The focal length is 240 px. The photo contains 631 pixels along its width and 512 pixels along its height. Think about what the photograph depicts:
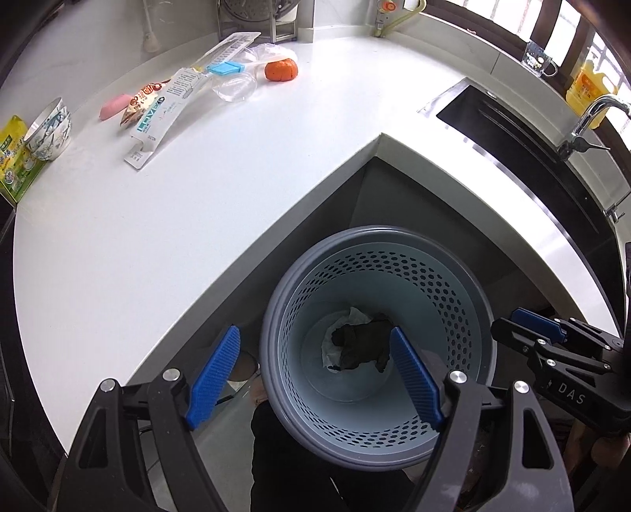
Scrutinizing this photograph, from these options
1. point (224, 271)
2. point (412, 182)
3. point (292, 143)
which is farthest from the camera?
point (412, 182)

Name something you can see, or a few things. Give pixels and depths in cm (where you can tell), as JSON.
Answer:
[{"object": "dark sink", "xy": [524, 138]}, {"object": "bowl", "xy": [49, 130]}, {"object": "white counter", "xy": [157, 220], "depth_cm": 17.2}, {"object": "dark grey cloth", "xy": [364, 347], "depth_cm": 41.9}, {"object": "long wrapper", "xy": [165, 114], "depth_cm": 19.5}, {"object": "grey perforated bin", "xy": [465, 291], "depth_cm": 25.5}]

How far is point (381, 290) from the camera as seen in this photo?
384 mm

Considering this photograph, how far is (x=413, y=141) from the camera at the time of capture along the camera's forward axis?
0.23 meters

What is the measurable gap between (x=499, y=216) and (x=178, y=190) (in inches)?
12.65

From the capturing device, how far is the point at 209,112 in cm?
23.9

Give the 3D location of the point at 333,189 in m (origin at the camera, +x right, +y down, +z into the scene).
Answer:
(0.017, -0.072, 0.226)

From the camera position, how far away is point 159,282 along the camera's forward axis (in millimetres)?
151

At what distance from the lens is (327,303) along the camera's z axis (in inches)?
15.76

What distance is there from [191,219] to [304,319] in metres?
0.24

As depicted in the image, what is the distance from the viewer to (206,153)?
0.20m

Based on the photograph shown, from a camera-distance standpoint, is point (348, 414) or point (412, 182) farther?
point (348, 414)

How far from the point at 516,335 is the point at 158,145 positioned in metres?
0.39

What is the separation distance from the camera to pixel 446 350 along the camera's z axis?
0.30 meters

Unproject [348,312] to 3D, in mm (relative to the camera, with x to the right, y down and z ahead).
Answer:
(65, 94, 464)

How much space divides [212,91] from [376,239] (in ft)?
1.04

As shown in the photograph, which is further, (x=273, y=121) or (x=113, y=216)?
(x=273, y=121)

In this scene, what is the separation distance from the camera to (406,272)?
1.059 feet
